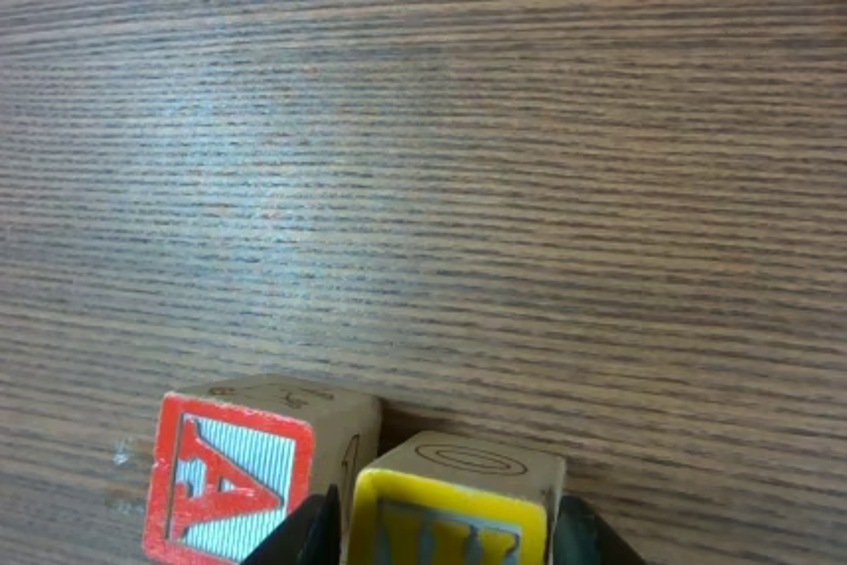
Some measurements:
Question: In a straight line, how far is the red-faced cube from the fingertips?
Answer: 3.2 cm

